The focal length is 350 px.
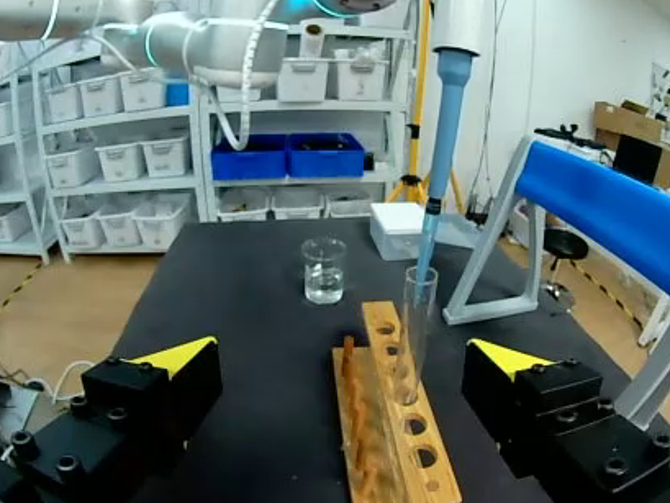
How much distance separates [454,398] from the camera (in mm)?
355

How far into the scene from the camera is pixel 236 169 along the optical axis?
1788 mm

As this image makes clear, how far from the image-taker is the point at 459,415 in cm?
33.3

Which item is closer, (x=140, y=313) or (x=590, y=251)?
(x=140, y=313)

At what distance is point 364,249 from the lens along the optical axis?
67.4cm

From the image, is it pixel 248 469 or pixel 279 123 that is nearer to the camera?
pixel 248 469

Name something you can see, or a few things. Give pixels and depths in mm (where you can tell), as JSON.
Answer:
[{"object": "glass test tube", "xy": [416, 331]}, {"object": "wooden rack", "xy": [395, 446], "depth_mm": 226}]

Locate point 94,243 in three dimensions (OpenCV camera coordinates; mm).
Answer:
(-1592, -20, 1887)

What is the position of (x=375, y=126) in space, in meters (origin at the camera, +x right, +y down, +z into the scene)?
(0.290, -0.882, 2.337)

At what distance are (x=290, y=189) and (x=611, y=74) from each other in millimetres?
3295

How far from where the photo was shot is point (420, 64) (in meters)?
1.59

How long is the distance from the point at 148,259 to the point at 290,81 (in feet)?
4.74

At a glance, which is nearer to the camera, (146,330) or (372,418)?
(372,418)

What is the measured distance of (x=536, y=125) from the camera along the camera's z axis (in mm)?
2456

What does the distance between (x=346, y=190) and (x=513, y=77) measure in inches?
65.31

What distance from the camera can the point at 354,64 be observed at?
5.323ft

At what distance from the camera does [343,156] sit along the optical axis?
1803mm

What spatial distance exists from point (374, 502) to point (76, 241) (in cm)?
244.7
